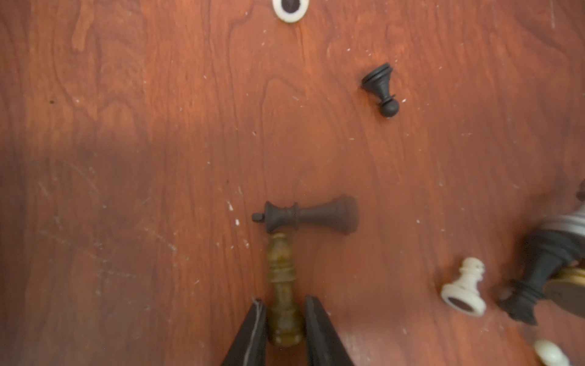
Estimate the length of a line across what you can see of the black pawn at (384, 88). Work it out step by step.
Actual size ≈ 2.3 cm
Edges: (372, 71), (399, 107)
Size in pixels = √((399 - 372)² + (107 - 71)²) = 45 px
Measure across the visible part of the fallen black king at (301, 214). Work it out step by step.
Actual size ≈ 5.5 cm
Edges: (252, 214), (358, 214)
Size in pixels = 358 - 252 = 106 px
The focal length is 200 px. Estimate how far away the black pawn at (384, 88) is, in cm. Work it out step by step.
Depth = focal length × actual size / size in pixels = 200 × 2.3 / 45 = 10.2 cm
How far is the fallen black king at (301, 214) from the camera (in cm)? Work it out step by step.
Depth = focal length × actual size / size in pixels = 200 × 5.5 / 106 = 10.4 cm
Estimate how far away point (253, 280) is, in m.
0.101
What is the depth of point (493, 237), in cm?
10.9
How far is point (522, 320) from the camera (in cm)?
9.6
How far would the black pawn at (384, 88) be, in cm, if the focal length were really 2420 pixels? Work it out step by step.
Depth = focal length × actual size / size in pixels = 2420 × 2.3 / 45 = 123.7 cm
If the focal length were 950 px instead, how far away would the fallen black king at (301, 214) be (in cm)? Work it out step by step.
Depth = focal length × actual size / size in pixels = 950 × 5.5 / 106 = 49.3 cm
